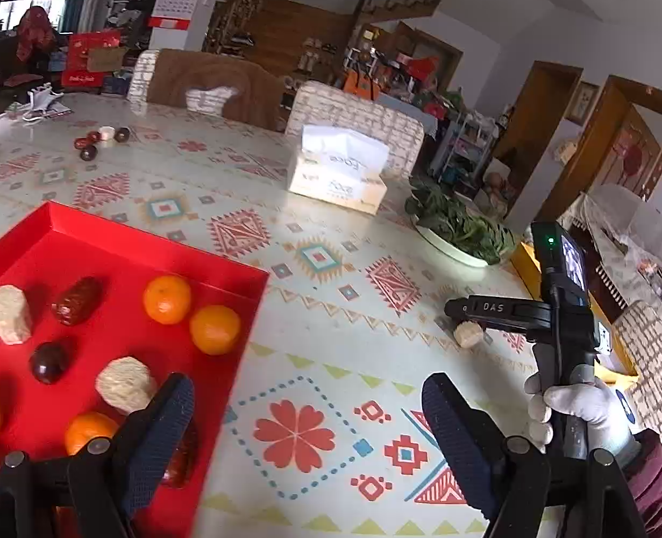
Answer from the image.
Point (92, 430) — depth?
11.9 centimetres
what depth is point (425, 235) at
50.7 centimetres
For this image, determine the depth of point (395, 43).
358.5 centimetres
Depth of point (179, 103) from the viewer?
78.8 centimetres
Compare point (257, 218) with point (557, 100): which one is closer to the camera?
Point (257, 218)
is the camera less than 50 centimetres away from point (293, 238)
Answer yes or no.
Yes
Can you estimate how far point (92, 430) is from point (395, 43)?
474.0 centimetres
